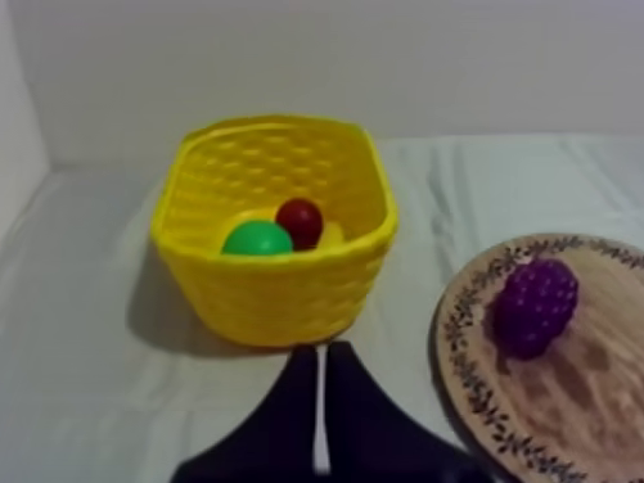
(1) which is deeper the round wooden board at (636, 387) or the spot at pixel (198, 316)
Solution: Between the spot at pixel (198, 316) and the round wooden board at (636, 387), the one that lies farther from the camera is the spot at pixel (198, 316).
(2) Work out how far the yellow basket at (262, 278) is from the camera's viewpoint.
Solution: The estimated depth of the yellow basket at (262, 278) from the camera is 33 cm.
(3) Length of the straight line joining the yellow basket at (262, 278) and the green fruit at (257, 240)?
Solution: The estimated distance from the green fruit at (257, 240) to the yellow basket at (262, 278) is 10 cm.
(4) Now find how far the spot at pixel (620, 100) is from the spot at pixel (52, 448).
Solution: The estimated distance from the spot at pixel (620, 100) to the spot at pixel (52, 448) is 84 cm.
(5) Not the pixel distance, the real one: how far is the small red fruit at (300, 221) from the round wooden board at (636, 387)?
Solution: In the real scene, the small red fruit at (300, 221) and the round wooden board at (636, 387) are separated by 34 cm, point to point.
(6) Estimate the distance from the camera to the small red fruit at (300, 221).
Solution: By my estimate, the small red fruit at (300, 221) is 47 cm from the camera.
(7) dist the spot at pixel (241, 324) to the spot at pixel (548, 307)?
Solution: Between the spot at pixel (241, 324) and the spot at pixel (548, 307), the distance is 24 cm.
